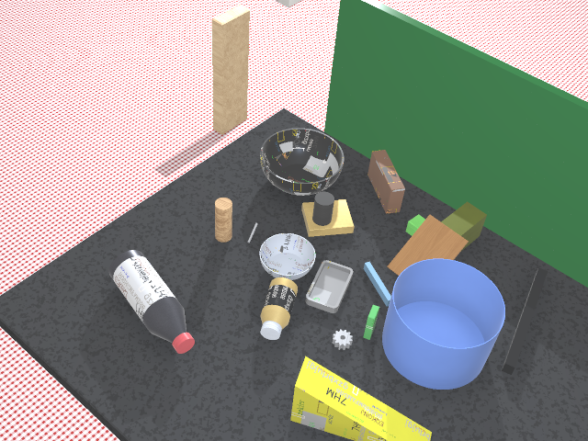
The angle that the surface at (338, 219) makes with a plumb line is 90 degrees.
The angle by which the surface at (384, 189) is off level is 89 degrees.
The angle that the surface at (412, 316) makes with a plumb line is 90 degrees.
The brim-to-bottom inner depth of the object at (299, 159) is 6 cm.
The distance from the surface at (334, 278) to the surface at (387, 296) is 9 cm.
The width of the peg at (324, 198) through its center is 3 cm.
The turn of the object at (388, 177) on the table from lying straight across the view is 75 degrees.
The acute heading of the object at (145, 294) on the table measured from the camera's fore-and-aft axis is 40 degrees.
